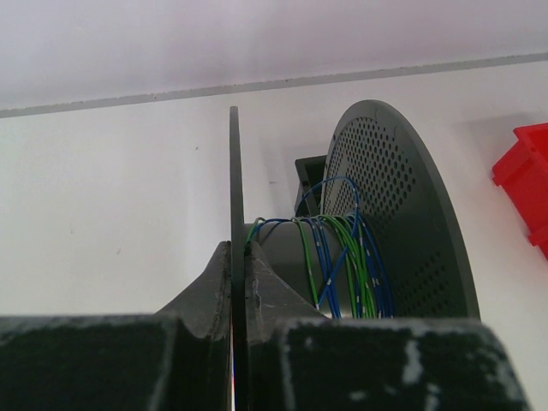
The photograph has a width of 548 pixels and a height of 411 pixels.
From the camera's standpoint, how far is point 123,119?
0.558 meters

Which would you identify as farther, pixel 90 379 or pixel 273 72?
pixel 273 72

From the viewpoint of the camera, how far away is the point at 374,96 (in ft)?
1.980

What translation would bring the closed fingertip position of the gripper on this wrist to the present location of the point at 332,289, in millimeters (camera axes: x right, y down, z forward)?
(39, 18, 12)

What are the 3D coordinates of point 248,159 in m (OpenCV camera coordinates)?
(-0.038, -0.066, 0.532)

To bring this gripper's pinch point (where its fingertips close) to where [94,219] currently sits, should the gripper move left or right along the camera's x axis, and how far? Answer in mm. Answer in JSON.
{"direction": "left", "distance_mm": 227}

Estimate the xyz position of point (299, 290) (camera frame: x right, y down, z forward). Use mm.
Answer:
(10, 37, 159)

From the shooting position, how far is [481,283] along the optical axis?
459 millimetres

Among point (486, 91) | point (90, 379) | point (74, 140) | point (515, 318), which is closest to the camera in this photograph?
point (90, 379)

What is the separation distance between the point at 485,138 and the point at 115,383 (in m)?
0.641

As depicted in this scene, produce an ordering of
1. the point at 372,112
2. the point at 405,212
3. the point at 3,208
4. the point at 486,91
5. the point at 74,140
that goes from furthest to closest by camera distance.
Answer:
the point at 486,91, the point at 74,140, the point at 3,208, the point at 372,112, the point at 405,212

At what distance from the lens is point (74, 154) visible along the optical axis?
0.522 metres

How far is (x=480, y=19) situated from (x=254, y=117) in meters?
0.382

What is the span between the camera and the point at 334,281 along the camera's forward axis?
6.42 inches

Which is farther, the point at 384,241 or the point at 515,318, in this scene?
the point at 515,318

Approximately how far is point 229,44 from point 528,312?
1.720 ft

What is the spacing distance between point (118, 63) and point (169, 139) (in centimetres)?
14.0

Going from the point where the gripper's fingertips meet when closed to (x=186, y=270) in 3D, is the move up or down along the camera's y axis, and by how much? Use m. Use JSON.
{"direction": "down", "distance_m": 0.062}

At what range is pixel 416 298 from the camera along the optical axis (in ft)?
0.437

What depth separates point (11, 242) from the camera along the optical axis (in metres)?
0.451

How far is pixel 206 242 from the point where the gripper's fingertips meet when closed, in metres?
0.328

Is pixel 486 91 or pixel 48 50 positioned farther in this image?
pixel 486 91

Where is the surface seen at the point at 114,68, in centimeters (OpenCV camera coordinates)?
(-24.7, -21.1, 54.8)

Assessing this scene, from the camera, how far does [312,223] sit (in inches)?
7.26

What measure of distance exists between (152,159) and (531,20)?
0.632 meters

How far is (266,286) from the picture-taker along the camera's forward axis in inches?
3.84

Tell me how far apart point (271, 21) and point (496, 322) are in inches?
18.99
